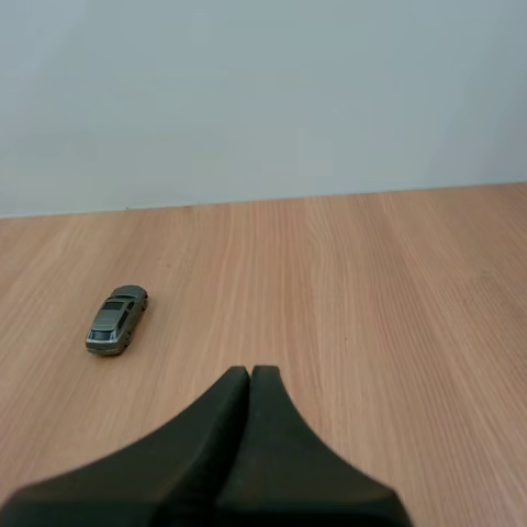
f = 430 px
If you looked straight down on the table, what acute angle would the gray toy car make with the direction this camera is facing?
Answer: roughly 12 degrees
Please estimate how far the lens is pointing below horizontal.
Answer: roughly 35 degrees
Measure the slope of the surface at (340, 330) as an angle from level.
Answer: roughly 0 degrees
